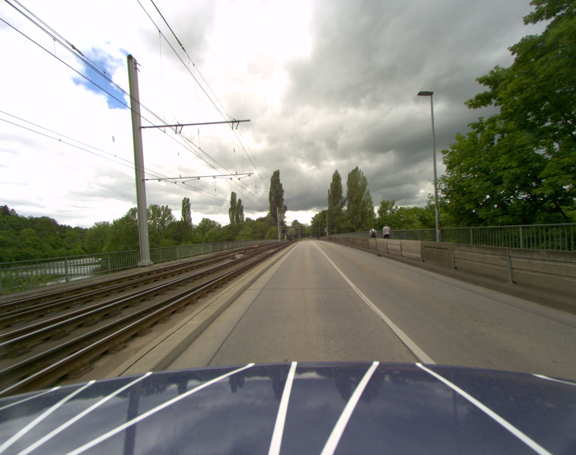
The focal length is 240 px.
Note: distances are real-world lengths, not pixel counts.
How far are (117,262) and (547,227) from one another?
56.7 feet

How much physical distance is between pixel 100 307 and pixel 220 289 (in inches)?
123

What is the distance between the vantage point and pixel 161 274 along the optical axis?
12.2m

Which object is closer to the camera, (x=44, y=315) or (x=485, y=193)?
(x=44, y=315)

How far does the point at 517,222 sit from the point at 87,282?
1699 cm

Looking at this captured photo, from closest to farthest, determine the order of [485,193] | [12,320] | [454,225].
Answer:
[12,320] → [485,193] → [454,225]

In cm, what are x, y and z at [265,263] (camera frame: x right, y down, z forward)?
(-133, 219, 1445)

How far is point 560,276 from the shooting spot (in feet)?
13.7

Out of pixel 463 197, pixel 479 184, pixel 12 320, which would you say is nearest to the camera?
pixel 12 320

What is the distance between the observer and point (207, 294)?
22.8 feet

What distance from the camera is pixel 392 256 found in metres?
12.1

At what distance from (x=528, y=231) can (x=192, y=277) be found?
41.3 ft

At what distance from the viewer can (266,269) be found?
10575 millimetres

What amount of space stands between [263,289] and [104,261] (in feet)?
29.4

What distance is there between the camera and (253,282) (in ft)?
26.3

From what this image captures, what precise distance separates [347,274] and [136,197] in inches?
486

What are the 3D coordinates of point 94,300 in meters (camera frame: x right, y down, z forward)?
(-5.48, 2.08, 6.94)

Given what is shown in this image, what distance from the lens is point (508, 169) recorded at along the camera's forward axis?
10.0 meters

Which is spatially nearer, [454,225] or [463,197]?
[463,197]

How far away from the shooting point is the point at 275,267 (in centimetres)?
1229

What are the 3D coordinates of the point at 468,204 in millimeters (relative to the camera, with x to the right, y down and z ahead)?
(7673, -937, 10084)

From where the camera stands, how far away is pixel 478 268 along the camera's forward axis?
6.26m

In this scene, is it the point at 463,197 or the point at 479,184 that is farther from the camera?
the point at 463,197
